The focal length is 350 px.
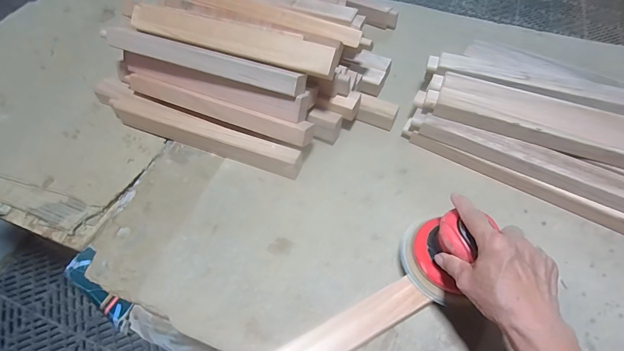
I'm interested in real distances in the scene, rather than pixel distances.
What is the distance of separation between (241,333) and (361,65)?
49.5 cm

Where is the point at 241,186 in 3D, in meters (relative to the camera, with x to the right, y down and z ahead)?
(-0.109, 0.018, 0.543)

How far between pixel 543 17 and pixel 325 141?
86.65 inches

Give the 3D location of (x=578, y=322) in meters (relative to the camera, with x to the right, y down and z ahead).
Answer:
(0.328, 0.181, 0.429)

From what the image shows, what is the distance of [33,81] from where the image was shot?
26.96 inches

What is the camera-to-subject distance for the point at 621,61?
742mm

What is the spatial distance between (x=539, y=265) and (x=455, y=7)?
2.215m

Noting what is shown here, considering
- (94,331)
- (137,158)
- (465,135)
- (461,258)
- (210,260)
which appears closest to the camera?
(461,258)

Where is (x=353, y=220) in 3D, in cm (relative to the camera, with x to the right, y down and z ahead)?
(6.1, 6.5, 51.0)

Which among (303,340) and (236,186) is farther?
(236,186)

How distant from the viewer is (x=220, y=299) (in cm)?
44.6

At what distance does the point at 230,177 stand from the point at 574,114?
0.520m

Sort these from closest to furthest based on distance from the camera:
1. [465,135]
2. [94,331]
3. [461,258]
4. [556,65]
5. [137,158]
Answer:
[461,258] → [465,135] → [137,158] → [556,65] → [94,331]

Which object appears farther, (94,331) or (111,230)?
(94,331)

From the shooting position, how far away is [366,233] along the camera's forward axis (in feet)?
1.629

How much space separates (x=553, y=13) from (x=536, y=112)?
6.950ft

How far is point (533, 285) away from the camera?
31.0cm

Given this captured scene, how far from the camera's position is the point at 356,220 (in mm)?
510

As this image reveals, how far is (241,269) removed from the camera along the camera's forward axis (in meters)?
0.470

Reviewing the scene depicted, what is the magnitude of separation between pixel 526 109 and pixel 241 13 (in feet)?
1.572

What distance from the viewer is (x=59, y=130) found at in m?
0.603

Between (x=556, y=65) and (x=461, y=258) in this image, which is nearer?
(x=461, y=258)

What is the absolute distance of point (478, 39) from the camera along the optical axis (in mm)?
731
